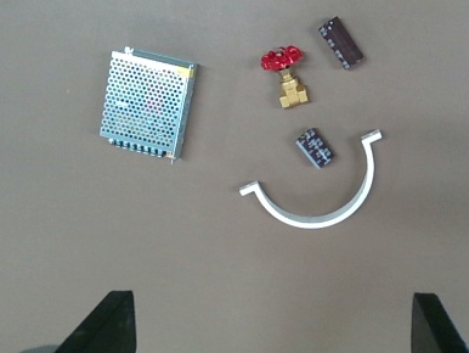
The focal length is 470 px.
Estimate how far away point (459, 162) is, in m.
0.627
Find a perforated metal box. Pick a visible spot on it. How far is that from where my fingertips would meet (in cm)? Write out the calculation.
Where the fingertips would meet: at (273, 318), depth ≈ 16.4 cm
Perforated metal box: at (148, 93), depth ≈ 59.4 cm
Forward = object depth − fingertip depth = 59.4 − 16.4 = 43.0 cm
Right of the fingertips ≈ -18.4 cm
Down from the fingertips ≈ -12.2 cm
Distance = √(forward² + right² + down²) = √(43.0² + (-18.4)² + (-12.2)²) = 48.3 cm
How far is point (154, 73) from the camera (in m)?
0.587
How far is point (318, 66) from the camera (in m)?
0.610
